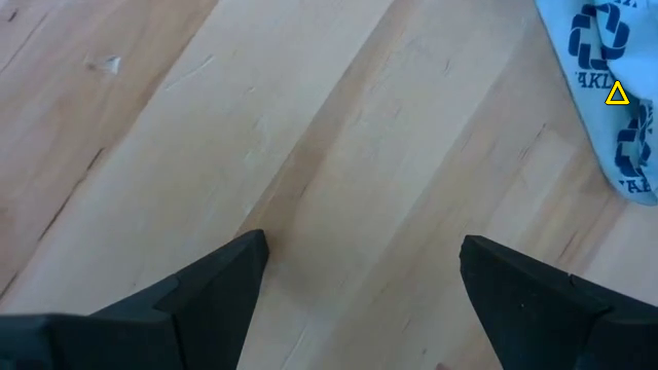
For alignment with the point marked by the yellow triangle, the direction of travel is right.
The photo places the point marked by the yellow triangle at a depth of 123 mm.
